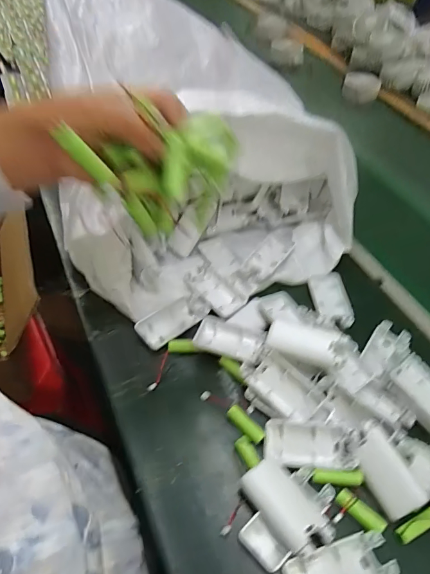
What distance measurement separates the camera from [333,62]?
116.4 centimetres

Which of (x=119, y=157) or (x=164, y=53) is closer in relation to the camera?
(x=119, y=157)

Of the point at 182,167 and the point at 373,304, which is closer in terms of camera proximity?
the point at 182,167

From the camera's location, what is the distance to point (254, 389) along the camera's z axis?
0.43 metres

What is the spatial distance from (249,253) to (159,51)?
1.083 feet

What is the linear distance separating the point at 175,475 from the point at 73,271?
336mm

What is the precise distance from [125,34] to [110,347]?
0.45 m

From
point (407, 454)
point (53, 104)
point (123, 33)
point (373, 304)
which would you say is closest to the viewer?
point (53, 104)

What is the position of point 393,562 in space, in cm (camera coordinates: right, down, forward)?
(16.0, 24.6, 31.6)

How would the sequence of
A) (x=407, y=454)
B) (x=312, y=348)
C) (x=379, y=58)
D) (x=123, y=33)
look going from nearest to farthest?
1. (x=407, y=454)
2. (x=312, y=348)
3. (x=123, y=33)
4. (x=379, y=58)

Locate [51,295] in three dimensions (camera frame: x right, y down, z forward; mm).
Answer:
(-516, 34, 1281)

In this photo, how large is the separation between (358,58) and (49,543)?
1.29m

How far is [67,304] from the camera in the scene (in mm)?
1282

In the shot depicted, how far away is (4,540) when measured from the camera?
19.6 centimetres

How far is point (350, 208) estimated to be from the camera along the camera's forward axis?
55.2 cm

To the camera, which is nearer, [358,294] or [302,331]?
[302,331]

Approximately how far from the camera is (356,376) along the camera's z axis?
444mm

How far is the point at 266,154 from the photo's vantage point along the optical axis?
21.97 inches

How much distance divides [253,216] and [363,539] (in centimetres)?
46.9

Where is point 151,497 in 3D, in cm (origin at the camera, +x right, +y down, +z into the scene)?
(-6.3, 21.0, 36.9)

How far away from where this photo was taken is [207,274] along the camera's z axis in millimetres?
577

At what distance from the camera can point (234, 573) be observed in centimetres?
32.8

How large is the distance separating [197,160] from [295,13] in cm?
144.9
